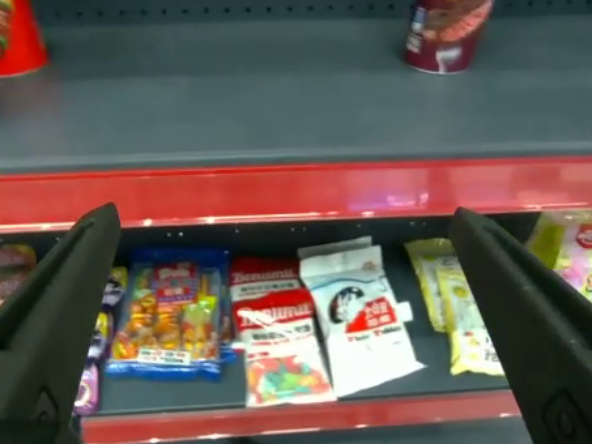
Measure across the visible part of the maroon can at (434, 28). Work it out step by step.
True span ≈ 6.1 cm
Edge pixels: (410, 23), (477, 38)
Apparent span = √((477 - 410)² + (38 - 23)²) = 69 px
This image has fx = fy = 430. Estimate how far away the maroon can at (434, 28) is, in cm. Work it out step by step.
Distance from the camera = focal length × true span / apparent span = 430 × 6.1 / 69 = 38.0 cm
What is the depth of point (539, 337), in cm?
8.8
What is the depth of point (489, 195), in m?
0.316
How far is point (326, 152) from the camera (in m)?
0.309
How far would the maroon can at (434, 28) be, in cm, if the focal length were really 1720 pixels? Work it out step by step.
Distance from the camera = focal length × true span / apparent span = 1720 × 6.1 / 69 = 152.1 cm
